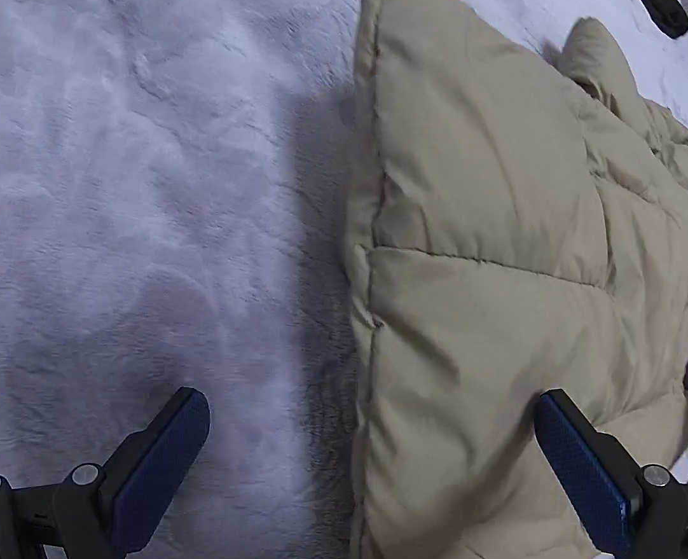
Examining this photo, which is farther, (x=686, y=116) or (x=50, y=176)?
(x=686, y=116)

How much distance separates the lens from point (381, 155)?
110mm

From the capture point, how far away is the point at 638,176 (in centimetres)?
17.4

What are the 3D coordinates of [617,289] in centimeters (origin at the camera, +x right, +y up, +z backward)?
(12.7, -0.5, -15.2)

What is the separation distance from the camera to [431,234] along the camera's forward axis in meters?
0.11

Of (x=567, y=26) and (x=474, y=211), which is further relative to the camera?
(x=567, y=26)

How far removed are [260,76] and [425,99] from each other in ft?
0.25

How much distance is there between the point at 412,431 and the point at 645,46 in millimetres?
697

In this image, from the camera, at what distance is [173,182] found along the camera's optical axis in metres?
0.13

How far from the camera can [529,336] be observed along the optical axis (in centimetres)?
11.8

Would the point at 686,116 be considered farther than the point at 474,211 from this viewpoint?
Yes

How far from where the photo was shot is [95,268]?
11.3 cm

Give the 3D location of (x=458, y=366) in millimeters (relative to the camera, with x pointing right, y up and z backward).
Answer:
(33, -25, -107)

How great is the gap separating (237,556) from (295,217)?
0.449 ft

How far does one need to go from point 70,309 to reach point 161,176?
5.7 cm

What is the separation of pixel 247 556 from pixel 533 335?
5.38 inches

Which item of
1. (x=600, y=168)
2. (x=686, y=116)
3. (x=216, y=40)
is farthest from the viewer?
(x=686, y=116)

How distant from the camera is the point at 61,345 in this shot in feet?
0.34

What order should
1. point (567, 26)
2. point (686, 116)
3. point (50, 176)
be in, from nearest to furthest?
point (50, 176)
point (567, 26)
point (686, 116)

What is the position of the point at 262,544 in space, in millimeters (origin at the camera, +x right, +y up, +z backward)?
(-34, -104, -128)

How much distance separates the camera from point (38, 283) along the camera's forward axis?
0.336 ft

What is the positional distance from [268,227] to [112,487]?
104 mm

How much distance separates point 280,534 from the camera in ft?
0.43
